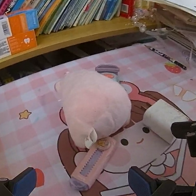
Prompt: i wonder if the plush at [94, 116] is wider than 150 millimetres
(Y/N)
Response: N

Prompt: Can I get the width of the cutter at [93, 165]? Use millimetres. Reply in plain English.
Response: The cutter at [93, 165] has a width of 25 millimetres.

